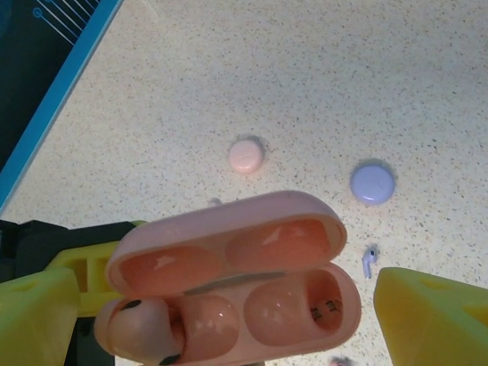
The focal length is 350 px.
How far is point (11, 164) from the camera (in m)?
0.662
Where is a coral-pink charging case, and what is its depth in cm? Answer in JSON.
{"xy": [249, 285], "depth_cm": 9.1}
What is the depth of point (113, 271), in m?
0.086
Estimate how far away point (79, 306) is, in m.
0.097
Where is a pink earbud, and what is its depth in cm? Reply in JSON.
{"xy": [136, 330], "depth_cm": 8.9}
